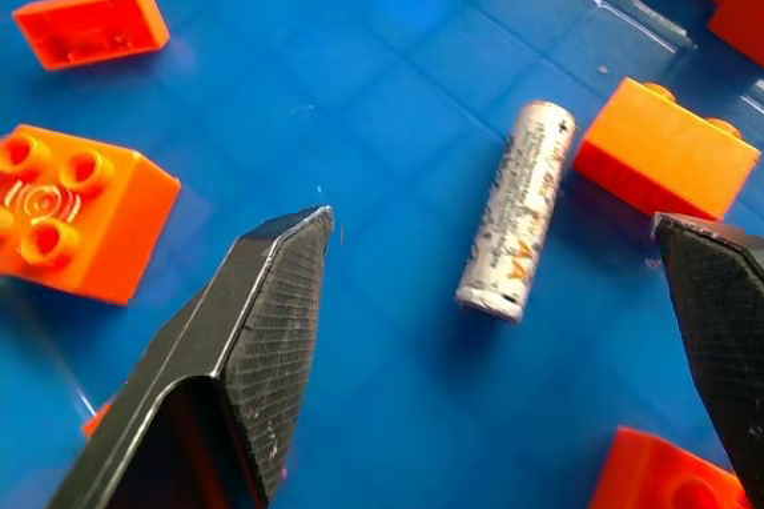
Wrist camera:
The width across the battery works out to 1.3 cm.
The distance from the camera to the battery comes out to 10.7 cm.
